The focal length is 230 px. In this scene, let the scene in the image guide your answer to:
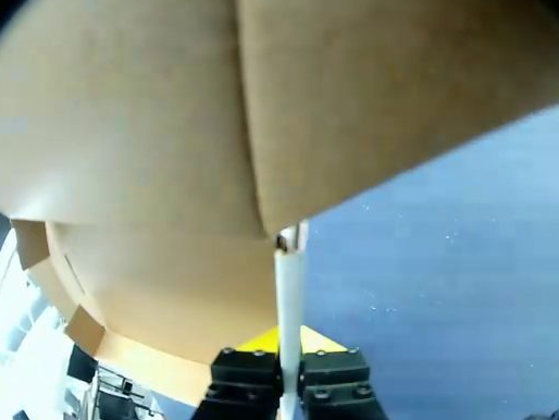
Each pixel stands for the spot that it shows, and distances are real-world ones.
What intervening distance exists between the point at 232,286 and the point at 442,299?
172 millimetres

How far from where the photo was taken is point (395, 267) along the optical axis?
0.674ft

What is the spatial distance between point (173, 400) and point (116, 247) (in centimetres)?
37.3

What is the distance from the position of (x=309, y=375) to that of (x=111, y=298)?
16.3 cm

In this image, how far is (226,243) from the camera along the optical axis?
92 mm

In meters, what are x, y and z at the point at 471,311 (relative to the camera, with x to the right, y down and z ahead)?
(0.154, 0.076, 0.120)

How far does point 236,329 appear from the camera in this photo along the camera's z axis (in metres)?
0.117

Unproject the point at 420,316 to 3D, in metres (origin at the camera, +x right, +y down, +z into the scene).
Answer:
(0.121, 0.087, 0.153)

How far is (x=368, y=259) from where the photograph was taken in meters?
0.237

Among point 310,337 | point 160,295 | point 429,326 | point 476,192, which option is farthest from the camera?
point 476,192

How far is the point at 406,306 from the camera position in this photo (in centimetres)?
16.9

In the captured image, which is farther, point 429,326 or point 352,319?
point 352,319

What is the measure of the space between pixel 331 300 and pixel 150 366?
0.197m

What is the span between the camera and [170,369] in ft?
0.450

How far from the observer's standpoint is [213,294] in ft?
0.351

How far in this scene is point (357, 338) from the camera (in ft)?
0.588

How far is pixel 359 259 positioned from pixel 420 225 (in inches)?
3.18

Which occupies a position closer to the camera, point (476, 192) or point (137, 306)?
point (137, 306)

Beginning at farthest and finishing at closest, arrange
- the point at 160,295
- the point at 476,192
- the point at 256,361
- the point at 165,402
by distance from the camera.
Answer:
the point at 165,402 > the point at 476,192 > the point at 160,295 > the point at 256,361

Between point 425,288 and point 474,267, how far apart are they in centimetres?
5.2

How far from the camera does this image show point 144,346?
15.3 centimetres

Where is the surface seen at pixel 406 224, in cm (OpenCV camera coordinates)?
(14.3, 1.3, 23.0)

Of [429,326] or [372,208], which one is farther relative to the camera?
[372,208]
